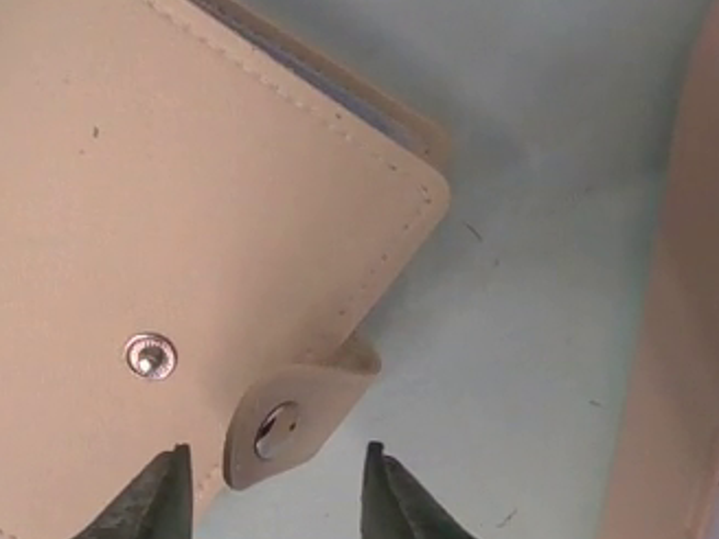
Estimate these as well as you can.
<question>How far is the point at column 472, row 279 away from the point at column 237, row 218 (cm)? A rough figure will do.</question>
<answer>approximately 5 centimetres</answer>
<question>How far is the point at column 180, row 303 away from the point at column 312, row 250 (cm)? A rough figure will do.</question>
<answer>approximately 2 centimetres</answer>
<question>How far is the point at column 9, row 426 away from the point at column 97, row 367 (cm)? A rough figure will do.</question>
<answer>approximately 2 centimetres</answer>
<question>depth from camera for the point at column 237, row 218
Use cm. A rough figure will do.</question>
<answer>approximately 15 centimetres</answer>
